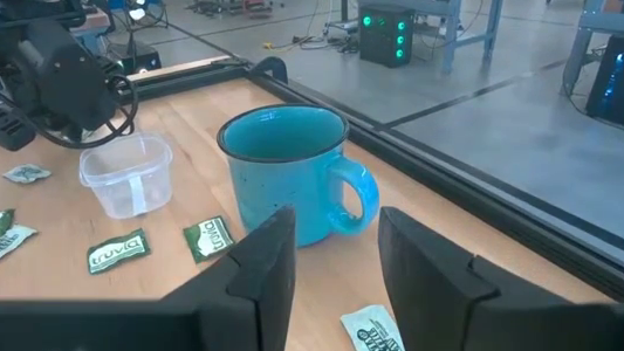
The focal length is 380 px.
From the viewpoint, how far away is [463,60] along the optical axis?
353.9 cm

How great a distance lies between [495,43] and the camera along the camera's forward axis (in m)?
3.833

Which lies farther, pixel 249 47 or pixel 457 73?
pixel 249 47

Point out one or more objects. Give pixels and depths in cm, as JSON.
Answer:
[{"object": "tub", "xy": [125, 174], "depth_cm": 35.4}, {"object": "mug", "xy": [286, 174], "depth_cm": 29.5}]

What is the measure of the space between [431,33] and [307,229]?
3771 mm

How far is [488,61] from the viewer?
345.1 centimetres

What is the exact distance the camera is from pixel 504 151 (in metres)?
2.130

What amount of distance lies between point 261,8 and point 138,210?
4.898 meters

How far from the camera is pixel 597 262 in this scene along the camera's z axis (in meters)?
0.290

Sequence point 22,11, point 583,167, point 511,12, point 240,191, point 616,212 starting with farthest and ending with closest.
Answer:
point 511,12
point 583,167
point 616,212
point 22,11
point 240,191

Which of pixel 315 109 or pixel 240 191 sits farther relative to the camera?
pixel 315 109

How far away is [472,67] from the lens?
3.370 meters

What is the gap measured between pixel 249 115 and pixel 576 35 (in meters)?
3.099

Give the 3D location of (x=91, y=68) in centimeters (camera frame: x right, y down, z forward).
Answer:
(-22.4, -10.9, 37.8)

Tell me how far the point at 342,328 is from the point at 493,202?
0.188m

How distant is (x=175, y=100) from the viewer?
683 millimetres

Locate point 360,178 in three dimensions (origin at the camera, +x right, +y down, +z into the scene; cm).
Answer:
(3.7, 0.2, 29.8)

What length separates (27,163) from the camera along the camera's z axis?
50.0 cm
